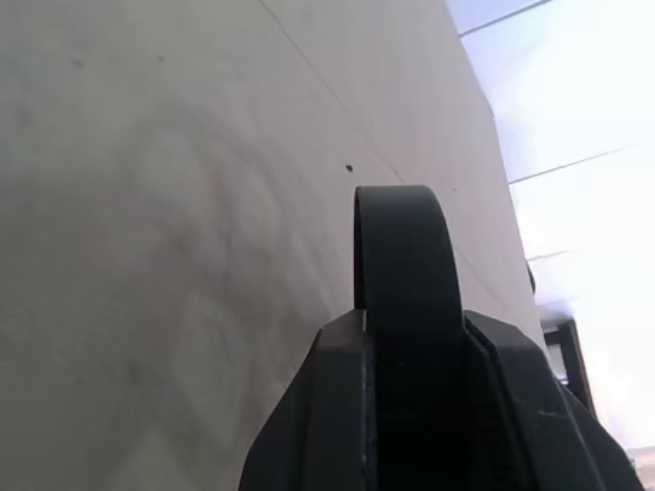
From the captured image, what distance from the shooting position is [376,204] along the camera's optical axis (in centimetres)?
10.3

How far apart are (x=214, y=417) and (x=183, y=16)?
0.341 ft

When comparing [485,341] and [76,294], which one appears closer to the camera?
[485,341]

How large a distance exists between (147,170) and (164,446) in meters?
0.06

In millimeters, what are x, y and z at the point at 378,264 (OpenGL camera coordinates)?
(8, -3, -88)

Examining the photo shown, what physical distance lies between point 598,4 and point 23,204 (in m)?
0.75

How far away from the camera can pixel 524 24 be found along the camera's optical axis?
27.37 inches

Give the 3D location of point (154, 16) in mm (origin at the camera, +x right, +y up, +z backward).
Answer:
(-42, 56, -141)

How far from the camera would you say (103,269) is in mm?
104

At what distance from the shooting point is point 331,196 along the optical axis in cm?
20.5

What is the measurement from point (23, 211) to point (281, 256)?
78 mm

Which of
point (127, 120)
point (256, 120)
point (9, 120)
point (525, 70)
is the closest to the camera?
point (9, 120)

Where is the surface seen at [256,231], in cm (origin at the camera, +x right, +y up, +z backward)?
(-1.9, 0.3, -15.3)

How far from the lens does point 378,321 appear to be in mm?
81

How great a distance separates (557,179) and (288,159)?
0.93 meters

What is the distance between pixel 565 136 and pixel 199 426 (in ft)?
2.99

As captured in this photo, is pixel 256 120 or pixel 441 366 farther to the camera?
pixel 256 120

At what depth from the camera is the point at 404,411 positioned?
77 mm

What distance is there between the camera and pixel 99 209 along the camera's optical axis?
10.8 cm

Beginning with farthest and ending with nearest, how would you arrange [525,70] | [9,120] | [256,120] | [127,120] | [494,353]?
[525,70]
[256,120]
[127,120]
[9,120]
[494,353]

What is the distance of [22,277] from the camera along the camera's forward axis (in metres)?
0.09

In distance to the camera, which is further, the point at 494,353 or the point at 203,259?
the point at 203,259

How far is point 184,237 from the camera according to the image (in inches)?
4.97
